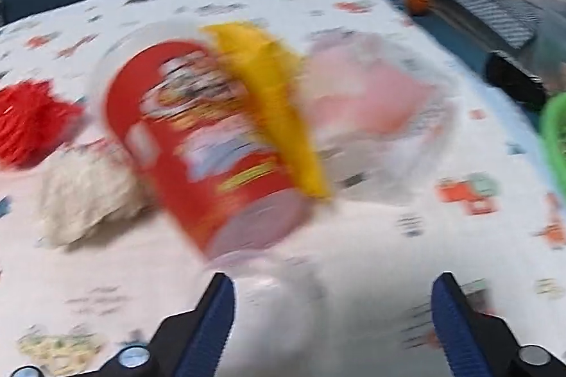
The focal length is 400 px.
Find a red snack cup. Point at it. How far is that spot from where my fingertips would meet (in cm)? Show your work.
Where the fingertips would meet: pixel (329, 283), depth ~ 13.1 cm
Red snack cup: pixel (169, 101), depth ~ 16.9 cm
Forward = object depth - fingertip depth = 16.9 - 13.1 = 3.8 cm
Right of the fingertips ~ -7.4 cm
Down from the fingertips ~ -7.1 cm
Straight-line distance = sqrt(forward**2 + right**2 + down**2) = sqrt(3.8**2 + (-7.4)**2 + (-7.1)**2) = 10.9 cm
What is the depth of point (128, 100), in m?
0.172
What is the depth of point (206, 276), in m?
0.185
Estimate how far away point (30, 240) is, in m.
0.185
